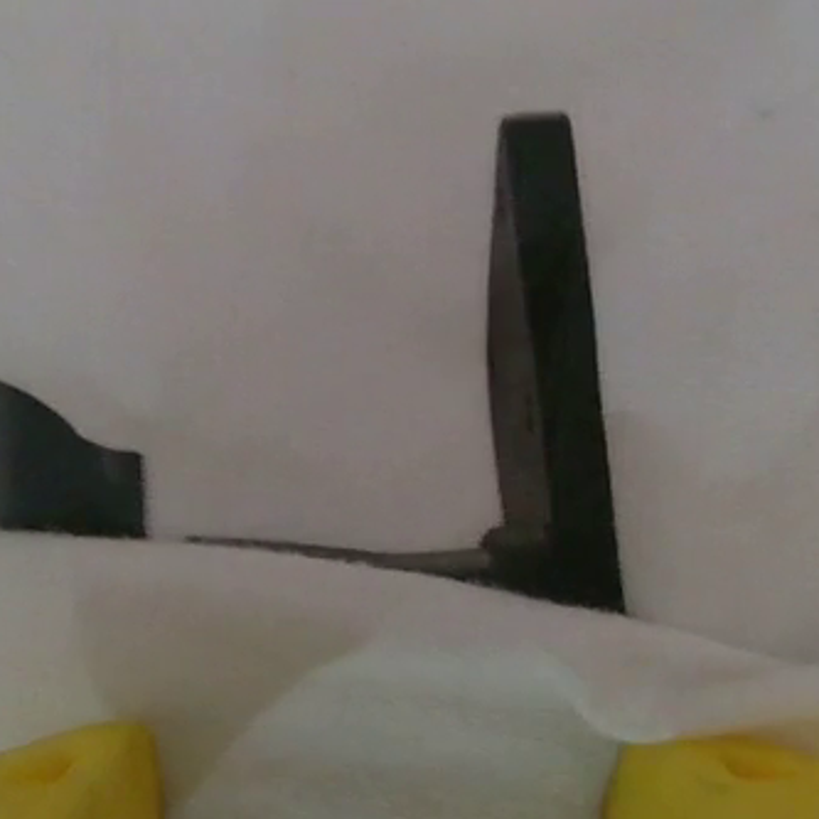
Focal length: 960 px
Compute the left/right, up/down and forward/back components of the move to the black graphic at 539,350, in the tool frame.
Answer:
Right: 0.013 m / up: 0.040 m / forward: 0.009 m
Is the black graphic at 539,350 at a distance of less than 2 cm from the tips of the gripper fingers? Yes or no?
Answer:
No
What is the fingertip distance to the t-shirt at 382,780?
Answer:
About 0.005 m
